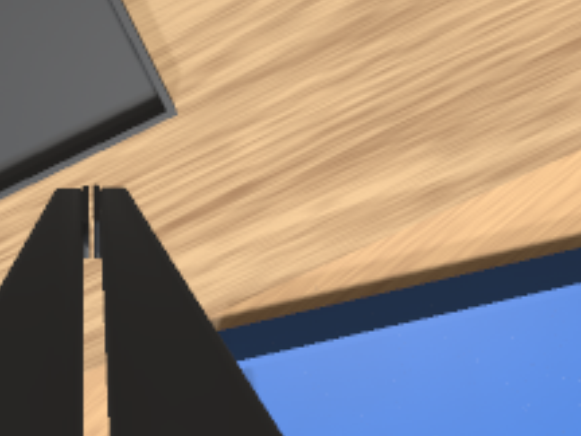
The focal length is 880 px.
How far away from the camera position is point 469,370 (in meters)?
0.33

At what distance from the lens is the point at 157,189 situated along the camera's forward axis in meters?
0.27

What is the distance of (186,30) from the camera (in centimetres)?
25.1

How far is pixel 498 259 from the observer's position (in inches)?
12.35

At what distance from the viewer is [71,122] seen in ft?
0.82
